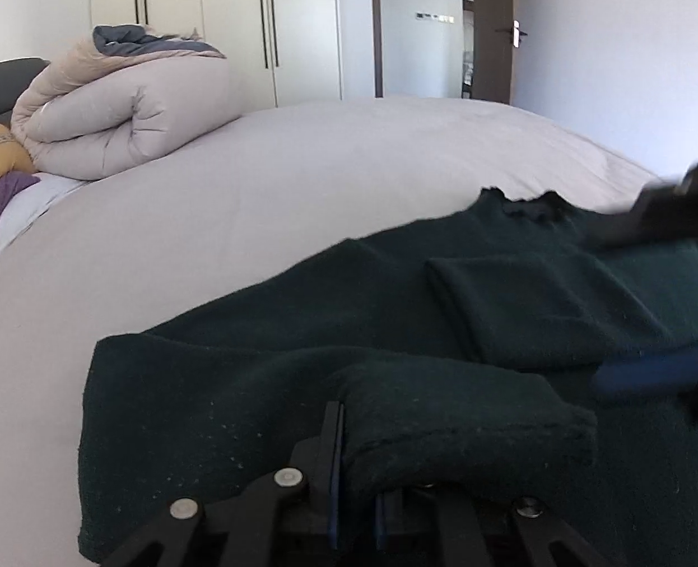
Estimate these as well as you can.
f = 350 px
> The surface at (357, 32) — depth, in cm? Answer in a sentence.
The surface at (357, 32) lies at roughly 191.4 cm from the camera.
> Could you work out the distance between the surface at (357, 32) and the surface at (595, 363), in cm? Answer in a sentence.
The vector from the surface at (357, 32) to the surface at (595, 363) has a length of 251.3 cm.
> Give the depth of the surface at (581, 164) relative to the camera. Measure in cm. Answer in a sentence.
Seen from the camera, the surface at (581, 164) lies at a depth of 48.8 cm.
> I'd like the distance from the camera to the surface at (525, 500). Measure in cm. Answer in a sentence.
The surface at (525, 500) sits 6.0 cm from the camera.
> Which has the larger distance to the camera, the surface at (119, 237) or the surface at (560, 251)? Answer in a sentence.
Of the pair the surface at (119, 237) and the surface at (560, 251), the one farther out is the surface at (119, 237).
> I need to know which of the surface at (505, 445) and the surface at (595, 363) is farther from the camera. Answer in a sentence.
Of the surface at (505, 445) and the surface at (595, 363), the one with the larger depth is the surface at (595, 363).
